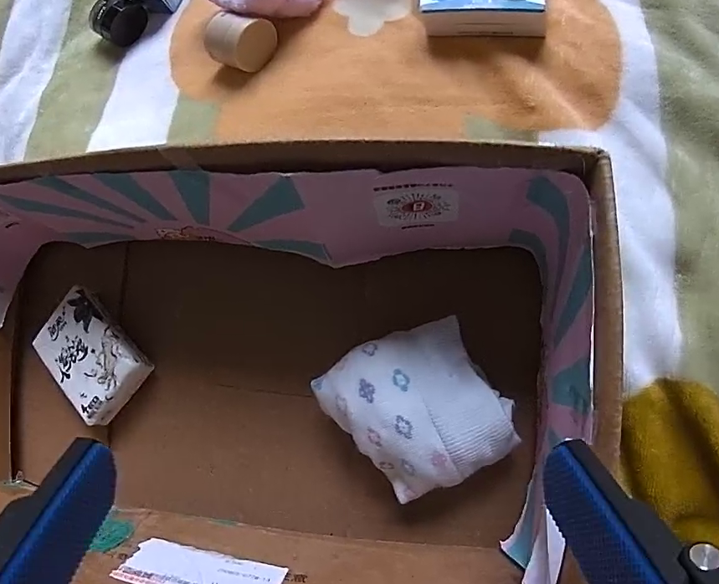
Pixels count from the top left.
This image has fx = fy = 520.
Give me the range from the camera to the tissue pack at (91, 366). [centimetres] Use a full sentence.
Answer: From the lens, the tissue pack at (91, 366) is about 23.5 cm away.
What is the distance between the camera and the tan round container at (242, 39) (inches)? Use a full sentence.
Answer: From the lens, the tan round container at (242, 39) is about 9.9 in away.
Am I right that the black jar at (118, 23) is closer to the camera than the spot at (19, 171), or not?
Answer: No.
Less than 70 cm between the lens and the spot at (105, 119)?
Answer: Yes.
